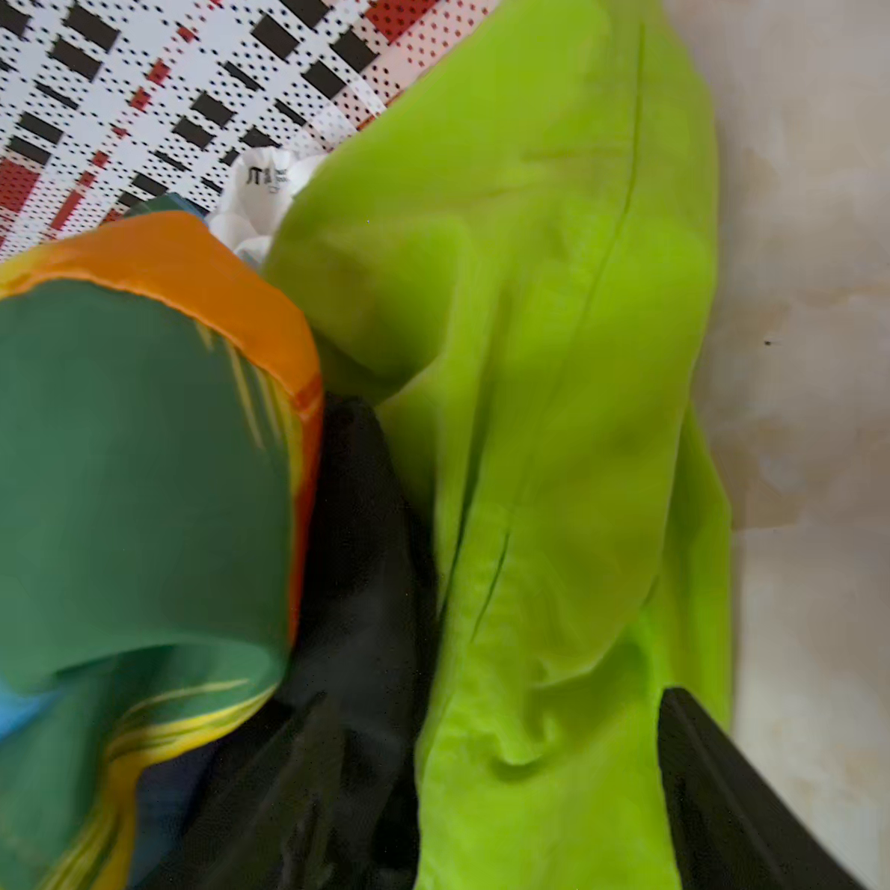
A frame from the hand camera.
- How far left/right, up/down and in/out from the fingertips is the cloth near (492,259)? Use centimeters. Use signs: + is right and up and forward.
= -0.1, +6.8, +6.9
